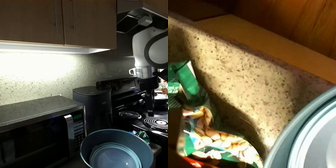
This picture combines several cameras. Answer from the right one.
The speckled worktop at 246,92 lies at roughly 43 cm from the camera.
From the lens, the packets at 208,131 is about 39 cm away.
The camera is separated from the spot at pixel 269,67 by 42 cm.
The spot at pixel 287,155 sits 38 cm from the camera.
The spot at pixel 186,137 sits 38 cm from the camera.
The spot at pixel 186,5 has a depth from the camera of 55 cm.
The camera sees the spot at pixel 227,128 at a depth of 42 cm.
The spot at pixel 302,29 appears at a camera distance of 122 cm.
